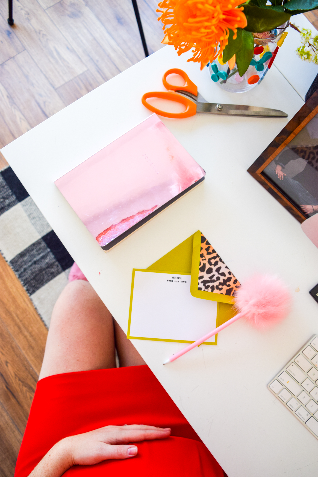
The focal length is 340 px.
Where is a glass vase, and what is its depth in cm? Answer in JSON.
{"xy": [251, 71], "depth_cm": 54.8}
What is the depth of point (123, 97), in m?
0.571
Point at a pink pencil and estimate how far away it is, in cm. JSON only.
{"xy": [253, 306], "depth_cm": 50.2}
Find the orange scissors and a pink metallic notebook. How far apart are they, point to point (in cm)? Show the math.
Orange scissors: pixel (200, 102), depth ~ 56.5 cm
Pink metallic notebook: pixel (130, 181), depth ~ 51.7 cm
Difference in the image plane ~ 17.7 cm
Depth difference = 56.5 - 51.7 = 4.8 cm
Straight-line distance = sqrt(difference in the image plane**2 + depth difference**2) = sqrt(17.7**2 + 4.8**2) = 18.3 cm
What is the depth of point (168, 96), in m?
0.563
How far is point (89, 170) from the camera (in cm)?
52.2
